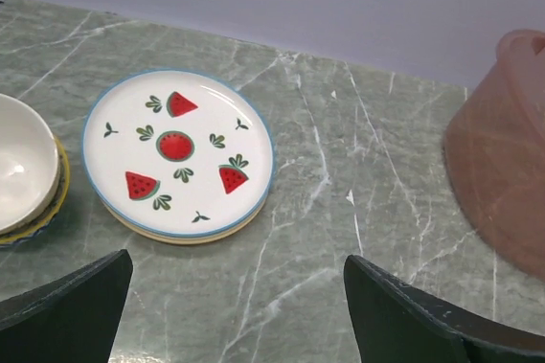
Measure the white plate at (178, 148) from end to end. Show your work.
True size ~ 20.3 cm
Edges: (86, 123), (270, 184)
Size in the image = sqrt((270 - 86)**2 + (184 - 123)**2) = 194 px
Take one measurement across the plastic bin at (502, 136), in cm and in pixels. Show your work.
True size ~ 28.0 cm
Edges: (500, 39), (500, 255)
Size in the image = 255 - 39 = 216 px
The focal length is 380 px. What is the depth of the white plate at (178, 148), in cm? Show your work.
Depth = focal length * true size / size in the image = 380 * 20.3 / 194 = 39.8 cm
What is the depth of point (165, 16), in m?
0.588
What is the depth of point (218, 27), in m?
0.605
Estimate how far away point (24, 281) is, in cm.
35.5
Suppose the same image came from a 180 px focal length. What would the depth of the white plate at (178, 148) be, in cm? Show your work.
Depth = focal length * true size / size in the image = 180 * 20.3 / 194 = 18.8 cm
